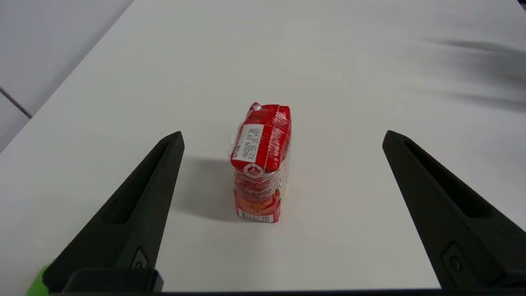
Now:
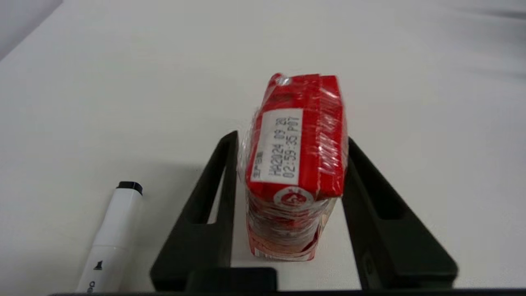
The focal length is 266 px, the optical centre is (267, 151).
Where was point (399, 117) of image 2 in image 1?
[356, 127]
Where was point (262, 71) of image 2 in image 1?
[256, 90]
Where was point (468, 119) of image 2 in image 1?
[409, 129]
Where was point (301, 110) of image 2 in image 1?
[263, 125]
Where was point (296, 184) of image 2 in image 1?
[254, 162]
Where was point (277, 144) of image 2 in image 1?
[248, 142]
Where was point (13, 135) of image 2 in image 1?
[80, 134]
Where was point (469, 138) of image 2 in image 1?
hidden
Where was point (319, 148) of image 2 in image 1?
[268, 145]
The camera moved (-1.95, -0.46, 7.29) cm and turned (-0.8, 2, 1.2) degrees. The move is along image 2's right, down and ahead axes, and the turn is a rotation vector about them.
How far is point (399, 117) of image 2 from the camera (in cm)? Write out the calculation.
Match in image 1: (356, 127)
Lens distortion: small
Corrected for the turn = (356, 127) rotated by (0.8, -2, -1.2) degrees = (345, 122)
Disparity in x = 345 - 399 = -54 px
Pixels from centre = 345 - 267 = 78 px
Depth = (focal length × move right - pixels from centre × move ahead) / disparity = (266 × (-1.95) - 78 × 7.29) / (-54) = (-518.7 - 568.62) / (-54) = -1087.32 / (-54) = 20.1 cm
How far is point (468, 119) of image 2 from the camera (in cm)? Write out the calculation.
Match in image 1: (409, 129)
Lens distortion: small
Corrected for the turn = (409, 129) rotated by (0.8, -2, -1.2) degrees = (397, 123)
Disparity in x = 397 - 468 = -71 px
Pixels from centre = 397 - 267 = 130 px
Depth = (focal length × move right - pixels from centre × move ahead) / disparity = (266 × (-1.95) - 130 × 7.29) / (-71) = (-518.7 - 947.7) / (-71) = -1466.4 / (-71) = 20.7 cm
